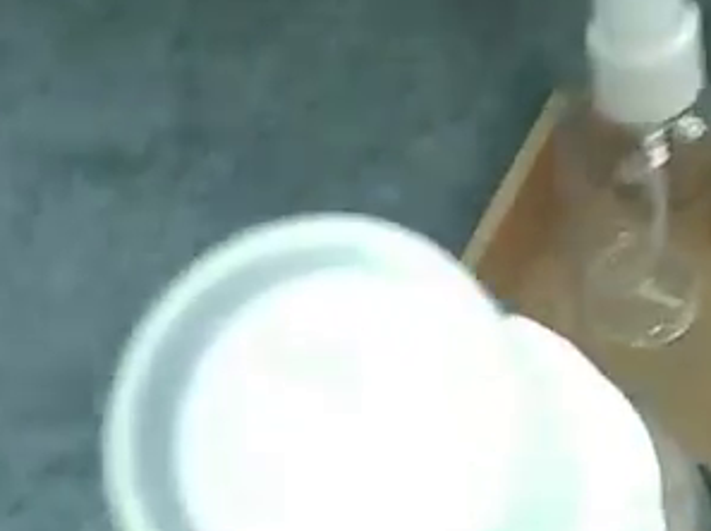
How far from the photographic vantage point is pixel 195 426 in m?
0.062

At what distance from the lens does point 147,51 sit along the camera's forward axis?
16.00 inches

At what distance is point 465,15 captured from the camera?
0.379 meters

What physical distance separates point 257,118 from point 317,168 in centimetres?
3.1

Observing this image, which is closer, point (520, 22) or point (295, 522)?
point (295, 522)

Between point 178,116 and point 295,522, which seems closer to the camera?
point 295,522

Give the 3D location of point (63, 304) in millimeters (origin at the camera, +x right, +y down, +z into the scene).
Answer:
(-92, 13, 367)

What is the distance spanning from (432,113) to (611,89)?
0.149 metres

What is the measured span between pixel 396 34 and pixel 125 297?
12.7 centimetres

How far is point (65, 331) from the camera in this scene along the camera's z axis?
1.188 ft

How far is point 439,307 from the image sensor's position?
0.060 meters

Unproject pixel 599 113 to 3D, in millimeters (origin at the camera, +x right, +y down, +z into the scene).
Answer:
(54, -34, 235)

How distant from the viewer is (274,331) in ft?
0.204

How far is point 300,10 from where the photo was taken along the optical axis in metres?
0.398

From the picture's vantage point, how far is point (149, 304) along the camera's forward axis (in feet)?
1.173

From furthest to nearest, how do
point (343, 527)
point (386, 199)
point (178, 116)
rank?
1. point (178, 116)
2. point (386, 199)
3. point (343, 527)

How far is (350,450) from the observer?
0.195 feet

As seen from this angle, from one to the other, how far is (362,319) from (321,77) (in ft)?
1.078

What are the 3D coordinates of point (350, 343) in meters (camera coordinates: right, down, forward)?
(0.000, 0.004, 0.061)

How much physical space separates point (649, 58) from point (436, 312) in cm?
16.4

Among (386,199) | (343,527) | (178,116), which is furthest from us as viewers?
(178,116)

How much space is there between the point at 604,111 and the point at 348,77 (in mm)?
163

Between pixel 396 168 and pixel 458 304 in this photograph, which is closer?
pixel 458 304
